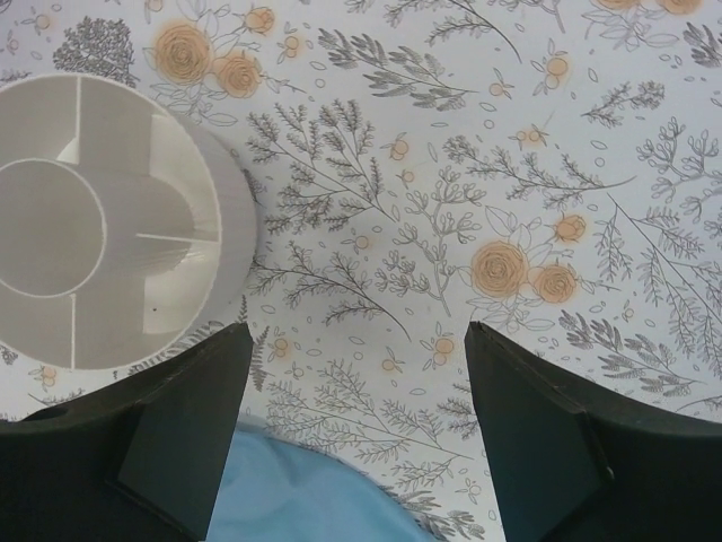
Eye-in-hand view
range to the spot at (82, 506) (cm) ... 6.4
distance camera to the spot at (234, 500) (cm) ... 31.3
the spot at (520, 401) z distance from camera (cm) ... 10.0
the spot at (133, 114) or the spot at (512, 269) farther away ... spot at (512, 269)
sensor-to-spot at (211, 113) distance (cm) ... 30.2
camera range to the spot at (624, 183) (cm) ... 29.8
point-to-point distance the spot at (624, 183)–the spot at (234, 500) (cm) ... 34.9
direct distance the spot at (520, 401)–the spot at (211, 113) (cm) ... 28.2
